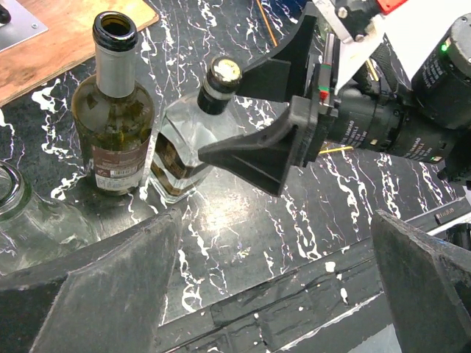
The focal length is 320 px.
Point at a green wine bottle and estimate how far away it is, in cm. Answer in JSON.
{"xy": [113, 125], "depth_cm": 29.3}
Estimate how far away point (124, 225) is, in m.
0.442
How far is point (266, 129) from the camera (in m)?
0.234
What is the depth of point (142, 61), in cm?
54.2
